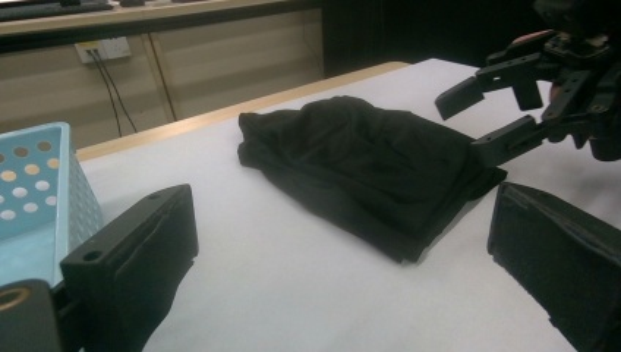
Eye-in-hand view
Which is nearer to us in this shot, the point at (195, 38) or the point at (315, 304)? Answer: the point at (315, 304)
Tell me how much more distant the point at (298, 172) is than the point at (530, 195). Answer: about 0.214 m
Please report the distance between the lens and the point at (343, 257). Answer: about 0.232 m
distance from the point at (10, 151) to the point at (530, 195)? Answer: about 0.332 m
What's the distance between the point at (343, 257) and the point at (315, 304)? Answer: about 0.043 m
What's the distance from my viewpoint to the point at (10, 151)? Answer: about 0.244 m
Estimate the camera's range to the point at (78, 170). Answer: about 0.248 m
